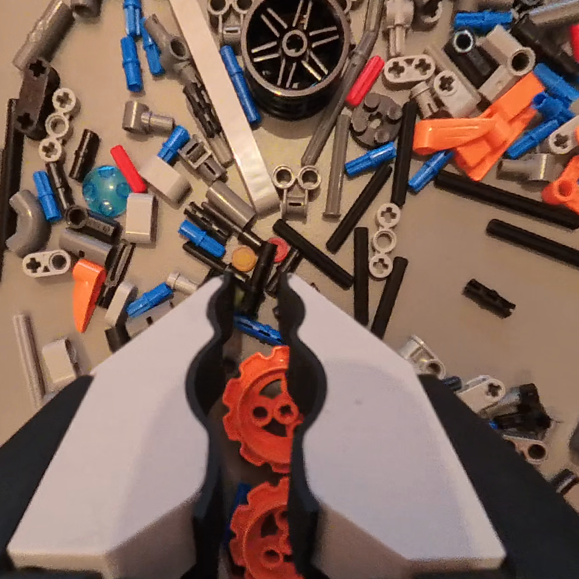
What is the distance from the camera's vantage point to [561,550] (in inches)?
2.51

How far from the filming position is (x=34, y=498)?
0.217 feet

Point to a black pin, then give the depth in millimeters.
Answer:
[264, 265], 154 millimeters

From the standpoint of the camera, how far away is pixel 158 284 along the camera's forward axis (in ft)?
0.521

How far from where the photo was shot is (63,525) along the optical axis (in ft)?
0.204

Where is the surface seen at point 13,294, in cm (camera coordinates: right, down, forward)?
(-9.3, 0.3, 15.7)

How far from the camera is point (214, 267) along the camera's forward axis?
6.11 inches

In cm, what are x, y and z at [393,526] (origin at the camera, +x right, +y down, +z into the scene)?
(1.4, 3.3, 6.5)

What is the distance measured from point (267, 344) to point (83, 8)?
0.119 meters

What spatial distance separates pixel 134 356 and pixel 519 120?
0.448ft

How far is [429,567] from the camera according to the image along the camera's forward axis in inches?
2.40

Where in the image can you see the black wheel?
(293, 50)

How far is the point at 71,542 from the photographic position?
60 mm

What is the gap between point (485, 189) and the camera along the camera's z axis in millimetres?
159
